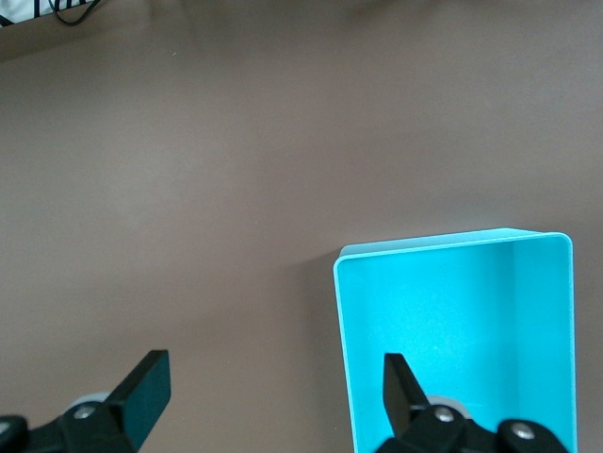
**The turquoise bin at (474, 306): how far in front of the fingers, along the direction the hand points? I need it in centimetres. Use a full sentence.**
The forward offset of the turquoise bin at (474, 306) from the gripper's fingertips along the approach axis is 29.5 cm.

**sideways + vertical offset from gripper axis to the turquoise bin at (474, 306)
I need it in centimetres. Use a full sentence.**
The in-plane displacement from the gripper axis to the turquoise bin at (474, 306) amounts to 23.3 cm to the right and 7.6 cm down.

